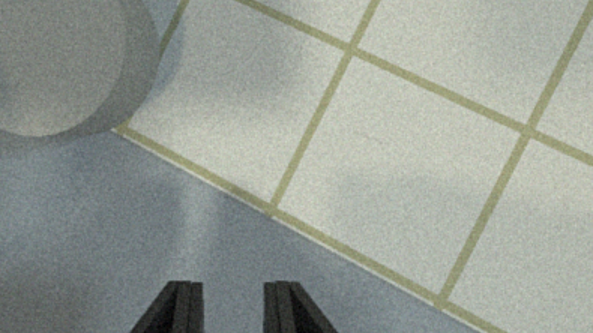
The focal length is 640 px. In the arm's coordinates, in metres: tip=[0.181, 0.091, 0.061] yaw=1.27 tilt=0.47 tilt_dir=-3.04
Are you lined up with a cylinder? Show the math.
Cylinder: pixel (54, 47)
Spot straight below the gripper: (287, 238)
Gap right in the picture ≈ -0.054 m
Gap up in the picture ≈ 0.049 m
Picture right, in the arm's axes = (cos(yaw), sin(yaw)) = (cos(1.27), sin(1.27)) = (0.296, 0.955)
Picture up, in the arm's axes = (-sin(yaw), cos(yaw)) = (-0.955, 0.296)
Move = gap right × picture right + gap up × picture up = -0.054 × (0.296, 0.955) + 0.049 × (-0.955, 0.296) = (-0.063, -0.037) m
New position = tip + move = (0.181, 0.091) + (-0.063, -0.037) = (0.118, 0.054) m
Distance to move = √((-0.063)² + (-0.037)²) = 0.073 m
Lined up (within 0.02 m)? 0.073 ≥ 0.02, so no
